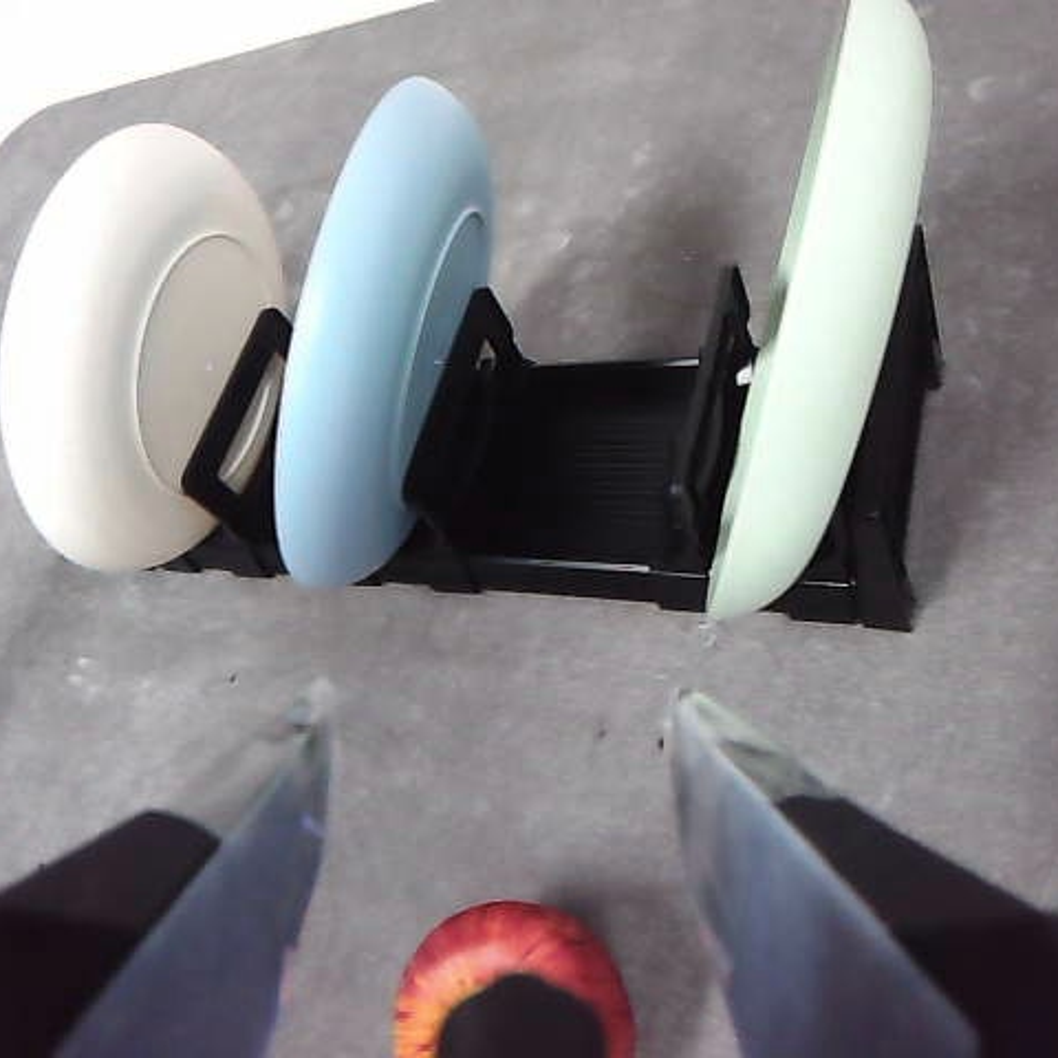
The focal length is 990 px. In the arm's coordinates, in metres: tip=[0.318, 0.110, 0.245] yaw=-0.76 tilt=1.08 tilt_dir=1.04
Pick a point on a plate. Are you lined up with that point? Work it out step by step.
Plate: pixel (146, 274)
Spot straight below the gripper: (786, 1047)
Gap right in the image ≈ -0.180 m
Gap up in the image ≈ 0.256 m
Image right, in the arm's axes = (cos(yaw), sin(yaw)) = (cos(-0.76), sin(-0.76)) = (0.725, -0.689)
Image up, in the arm's axes = (-sin(yaw), cos(yaw)) = (0.689, 0.725)
Move = gap right · image right + gap up · image up = -0.180 · (0.725, -0.689) + 0.256 · (0.689, 0.725) = (0.046, 0.310) m
Target = tip + move = (0.318, 0.110) + (0.046, 0.310) = (0.364, 0.420) m
Length of the move = √(0.046² + 0.310²) = 0.313 m
Lined up (within 0.02 m)? 0.313 ≥ 0.02, so no
